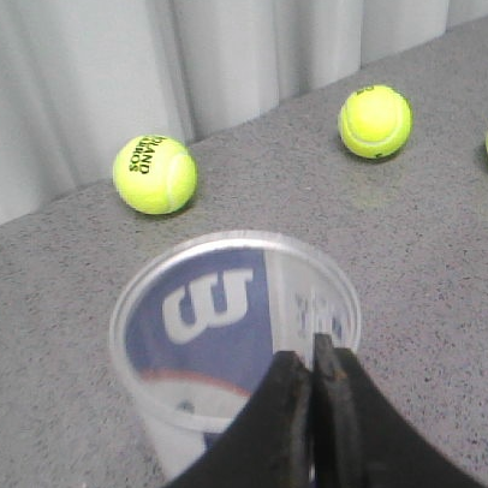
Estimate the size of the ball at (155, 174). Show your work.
Actual size ≈ 6.9 cm
Endpoints: (113, 174), (196, 174)
Size in the image = 196 - 113 = 83 px
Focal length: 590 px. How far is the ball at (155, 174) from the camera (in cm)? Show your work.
Distance = focal length · actual size / size in the image = 590 · 6.9 / 83 = 49.0 cm
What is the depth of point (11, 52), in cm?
45.9
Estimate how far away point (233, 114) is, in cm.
64.4
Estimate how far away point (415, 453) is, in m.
0.08
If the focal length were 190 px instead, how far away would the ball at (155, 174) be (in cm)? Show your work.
Distance = focal length · actual size / size in the image = 190 · 6.9 / 83 = 15.8 cm
